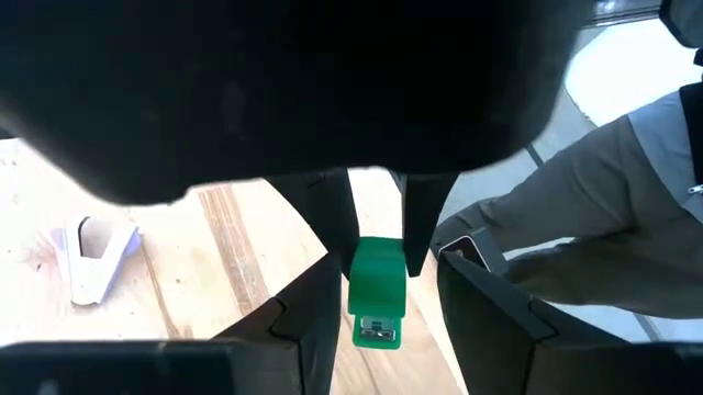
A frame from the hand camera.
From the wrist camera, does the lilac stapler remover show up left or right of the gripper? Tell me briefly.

Left, that's it.

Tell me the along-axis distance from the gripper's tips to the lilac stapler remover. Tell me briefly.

Still 10.2 cm.

